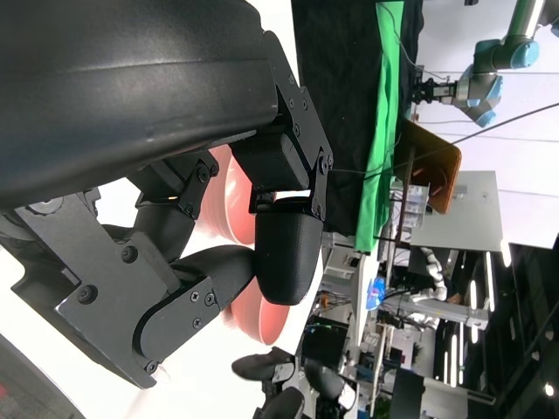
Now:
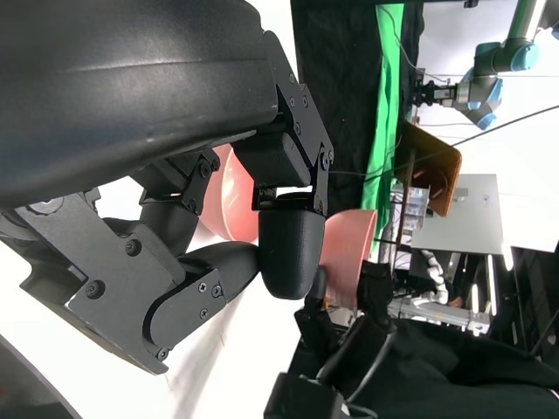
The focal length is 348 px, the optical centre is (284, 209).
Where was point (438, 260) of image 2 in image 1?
[437, 257]
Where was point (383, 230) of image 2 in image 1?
[382, 228]
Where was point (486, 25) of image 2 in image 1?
[486, 22]
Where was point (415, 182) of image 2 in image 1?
[414, 180]
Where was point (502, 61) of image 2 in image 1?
[502, 58]
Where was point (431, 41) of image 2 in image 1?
[431, 38]
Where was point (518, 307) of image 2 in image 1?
[516, 303]
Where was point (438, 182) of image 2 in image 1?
[438, 180]
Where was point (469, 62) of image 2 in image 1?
[468, 59]
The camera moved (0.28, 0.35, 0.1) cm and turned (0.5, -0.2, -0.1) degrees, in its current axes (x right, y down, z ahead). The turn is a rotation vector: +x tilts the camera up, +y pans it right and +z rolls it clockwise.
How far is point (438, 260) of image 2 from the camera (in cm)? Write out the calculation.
In image 1: (437, 257)
Lens distortion: small
With the camera's turn undone = (437, 257) rotated by (-0.5, 0.2, 0.1) degrees = (439, 260)
Disparity in x = 439 - 438 = 1 px, too small to triangulate
Depth ~ 269.3 cm
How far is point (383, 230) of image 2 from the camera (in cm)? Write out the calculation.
In image 1: (382, 228)
Lens distortion: small
With the camera's turn undone = (382, 228) rotated by (-0.5, 0.2, 0.1) degrees = (383, 231)
Disparity in y = 231 - 230 = 1 px, too small to triangulate
Depth ~ 129.6 cm
